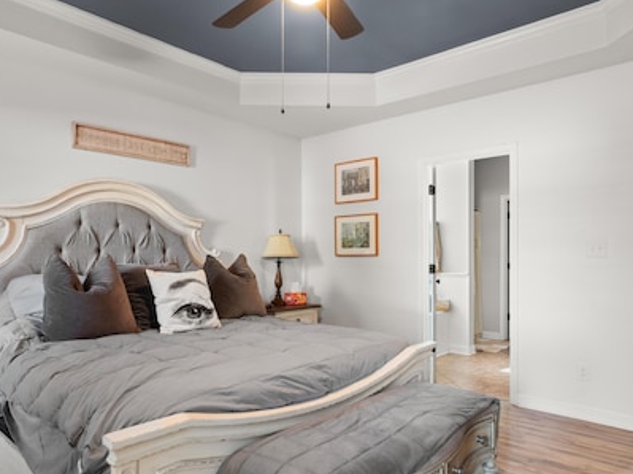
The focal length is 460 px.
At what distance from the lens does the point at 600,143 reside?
330cm

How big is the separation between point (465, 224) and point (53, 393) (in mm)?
4808

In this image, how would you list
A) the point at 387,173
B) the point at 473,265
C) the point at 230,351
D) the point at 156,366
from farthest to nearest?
the point at 473,265, the point at 387,173, the point at 230,351, the point at 156,366

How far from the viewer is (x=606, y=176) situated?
10.7 feet

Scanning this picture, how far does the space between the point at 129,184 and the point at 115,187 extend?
0.11 meters

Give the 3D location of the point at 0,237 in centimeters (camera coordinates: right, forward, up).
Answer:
(-197, 285, 0)

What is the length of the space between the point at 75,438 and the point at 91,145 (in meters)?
2.49

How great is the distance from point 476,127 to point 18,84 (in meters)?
3.36

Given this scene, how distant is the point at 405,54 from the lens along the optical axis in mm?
3652

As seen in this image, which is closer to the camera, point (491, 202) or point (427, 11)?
point (427, 11)

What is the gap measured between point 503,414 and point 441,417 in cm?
186

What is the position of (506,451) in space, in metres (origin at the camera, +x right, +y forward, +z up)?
(1.12, 2.68, -1.26)

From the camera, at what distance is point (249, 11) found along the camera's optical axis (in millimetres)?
2333

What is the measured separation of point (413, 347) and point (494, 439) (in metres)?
0.60

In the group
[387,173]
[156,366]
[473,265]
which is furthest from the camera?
[473,265]

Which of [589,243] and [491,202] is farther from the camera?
[491,202]

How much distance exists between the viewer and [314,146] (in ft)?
16.4

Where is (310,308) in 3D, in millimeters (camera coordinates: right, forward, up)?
(-63, 4391, -688)

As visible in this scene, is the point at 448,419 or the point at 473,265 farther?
the point at 473,265

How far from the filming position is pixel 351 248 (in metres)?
4.67

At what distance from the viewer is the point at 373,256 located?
4503 millimetres

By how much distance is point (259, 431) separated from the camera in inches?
62.3

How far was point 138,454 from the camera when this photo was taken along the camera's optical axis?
1274 mm
